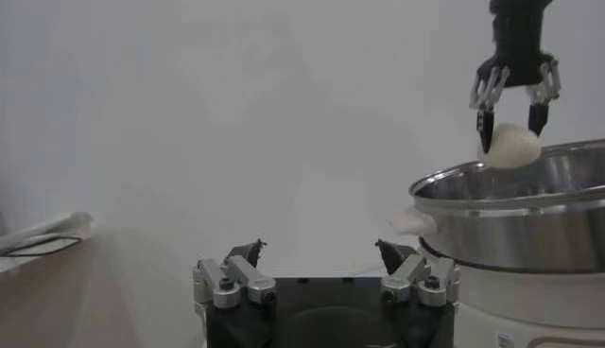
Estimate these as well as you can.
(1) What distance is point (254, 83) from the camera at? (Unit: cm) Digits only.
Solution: 65
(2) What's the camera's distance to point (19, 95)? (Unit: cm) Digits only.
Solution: 60
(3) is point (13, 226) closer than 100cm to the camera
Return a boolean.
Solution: true
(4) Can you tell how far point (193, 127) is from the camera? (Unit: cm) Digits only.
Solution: 64
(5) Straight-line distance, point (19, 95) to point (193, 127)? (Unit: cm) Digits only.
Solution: 33
